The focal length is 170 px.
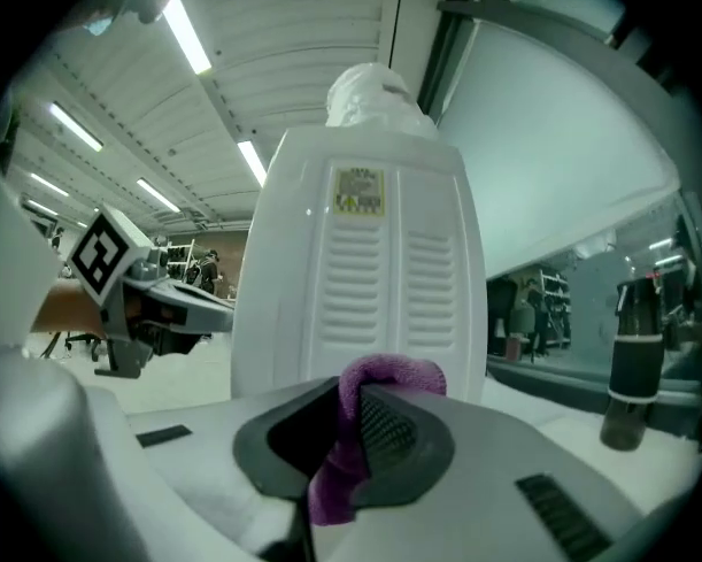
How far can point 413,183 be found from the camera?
0.195 meters

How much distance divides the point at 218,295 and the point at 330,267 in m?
4.366

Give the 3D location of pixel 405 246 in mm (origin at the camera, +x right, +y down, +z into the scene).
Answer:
(57, -37, 179)

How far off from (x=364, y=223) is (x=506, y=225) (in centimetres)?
69.7

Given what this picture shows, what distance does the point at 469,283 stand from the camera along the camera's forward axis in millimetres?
173

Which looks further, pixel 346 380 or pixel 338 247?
pixel 338 247

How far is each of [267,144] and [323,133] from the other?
108.63 inches

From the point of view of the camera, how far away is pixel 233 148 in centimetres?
196.9

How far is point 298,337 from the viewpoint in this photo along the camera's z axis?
15.7cm

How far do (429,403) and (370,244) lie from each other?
5.86 inches

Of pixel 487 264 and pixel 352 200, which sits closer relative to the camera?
pixel 352 200

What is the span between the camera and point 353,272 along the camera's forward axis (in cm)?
17.2

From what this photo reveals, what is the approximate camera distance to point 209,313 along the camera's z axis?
145 millimetres

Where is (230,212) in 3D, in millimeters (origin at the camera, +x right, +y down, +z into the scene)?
(-2827, -1646, 3494)

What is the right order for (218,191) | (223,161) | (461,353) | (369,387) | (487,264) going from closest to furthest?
(369,387) → (461,353) → (487,264) → (223,161) → (218,191)

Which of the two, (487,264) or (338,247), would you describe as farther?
(487,264)

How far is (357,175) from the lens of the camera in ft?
0.638

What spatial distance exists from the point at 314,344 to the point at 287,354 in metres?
0.028

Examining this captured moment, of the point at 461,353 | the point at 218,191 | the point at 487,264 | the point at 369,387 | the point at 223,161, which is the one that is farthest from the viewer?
the point at 218,191

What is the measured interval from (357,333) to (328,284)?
5.6cm

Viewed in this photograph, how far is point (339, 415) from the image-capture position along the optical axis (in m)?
0.089

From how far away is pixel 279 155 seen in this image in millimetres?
199

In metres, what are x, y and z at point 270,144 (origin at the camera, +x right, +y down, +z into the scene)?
(-1.144, -1.964, 2.014)
